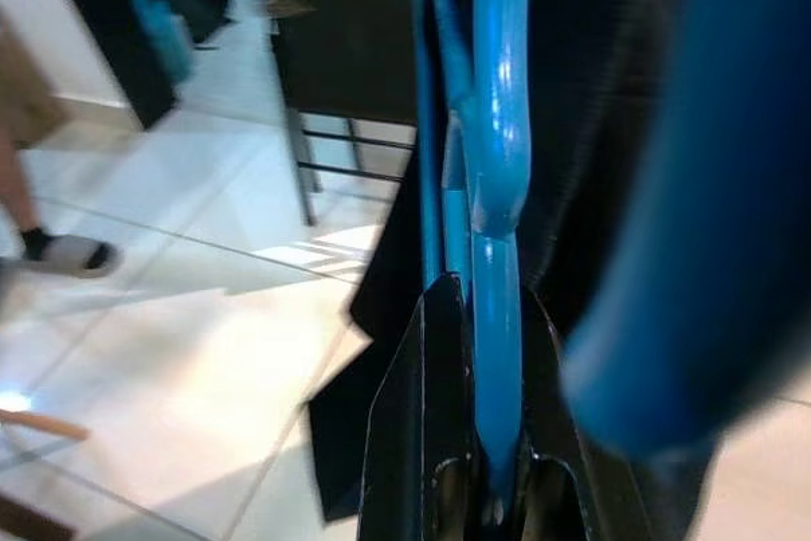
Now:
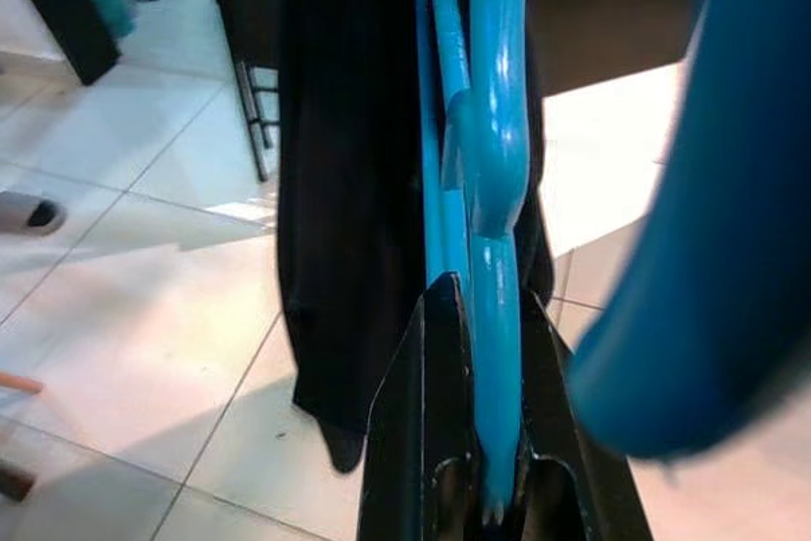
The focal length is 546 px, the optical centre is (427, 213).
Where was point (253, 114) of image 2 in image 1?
[303, 158]
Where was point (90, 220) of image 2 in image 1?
[144, 263]
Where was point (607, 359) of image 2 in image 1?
on the gripper
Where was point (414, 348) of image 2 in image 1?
on the gripper
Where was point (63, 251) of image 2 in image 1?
[118, 294]
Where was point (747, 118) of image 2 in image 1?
on the gripper
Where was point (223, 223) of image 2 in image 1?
[270, 267]
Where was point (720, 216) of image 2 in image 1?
on the gripper
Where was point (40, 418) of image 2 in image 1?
[84, 466]
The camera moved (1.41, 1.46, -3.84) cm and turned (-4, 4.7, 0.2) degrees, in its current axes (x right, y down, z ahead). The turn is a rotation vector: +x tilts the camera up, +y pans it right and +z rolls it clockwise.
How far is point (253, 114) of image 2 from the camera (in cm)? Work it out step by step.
Match in image 1: (303, 158)
Lens distortion: small
Corrected for the turn = (303, 158) rotated by (4, -4.7, -0.2) degrees = (253, 118)
Shift in y = 118 − 114 = 4 px, too small to triangulate
Depth ≈ 106.8 cm
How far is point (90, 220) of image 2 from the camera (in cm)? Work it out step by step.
Match in image 1: (144, 263)
Lens distortion: small
Corrected for the turn = (144, 263) rotated by (4, -4.7, -0.2) degrees = (86, 227)
Shift in y = 227 − 220 = 7 px, too small to triangulate
Depth ≈ 121.3 cm
